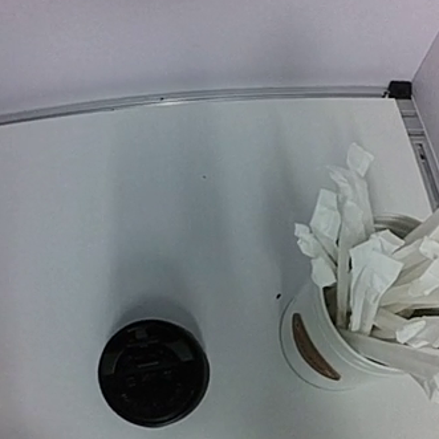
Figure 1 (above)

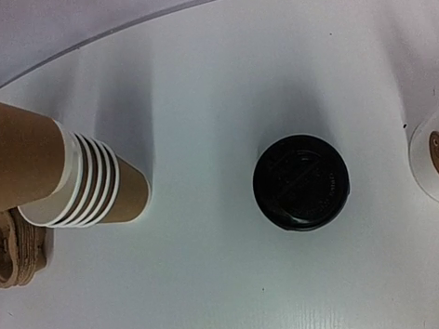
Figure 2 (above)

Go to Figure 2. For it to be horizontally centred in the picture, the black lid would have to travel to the left.
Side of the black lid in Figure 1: left.
